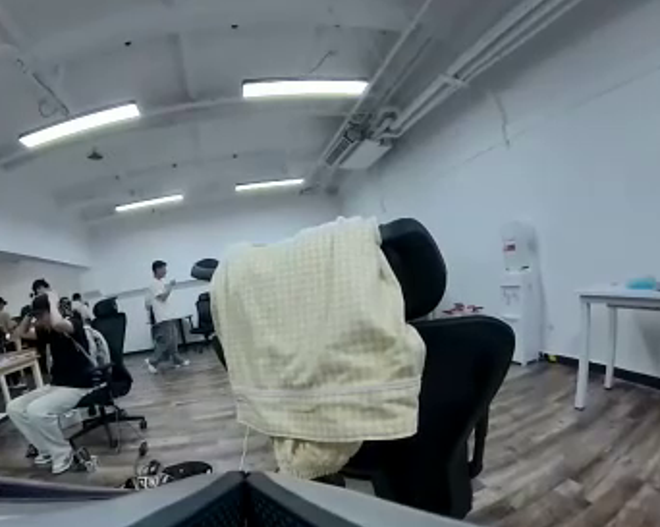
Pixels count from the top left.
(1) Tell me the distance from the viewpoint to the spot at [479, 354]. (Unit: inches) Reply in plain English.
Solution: The estimated depth of the spot at [479, 354] from the camera is 14.4 in.
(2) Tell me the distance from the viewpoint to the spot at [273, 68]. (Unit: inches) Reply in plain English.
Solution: The estimated depth of the spot at [273, 68] from the camera is 127.5 in.
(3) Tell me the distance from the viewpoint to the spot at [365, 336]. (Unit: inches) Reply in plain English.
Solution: The estimated depth of the spot at [365, 336] from the camera is 7.8 in.
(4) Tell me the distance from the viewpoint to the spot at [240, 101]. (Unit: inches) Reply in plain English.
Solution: The estimated depth of the spot at [240, 101] from the camera is 134.4 in.
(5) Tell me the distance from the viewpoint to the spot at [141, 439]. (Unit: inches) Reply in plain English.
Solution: The estimated depth of the spot at [141, 439] from the camera is 60.7 in.
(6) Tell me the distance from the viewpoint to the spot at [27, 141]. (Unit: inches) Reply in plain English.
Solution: The estimated depth of the spot at [27, 141] from the camera is 68.5 in.
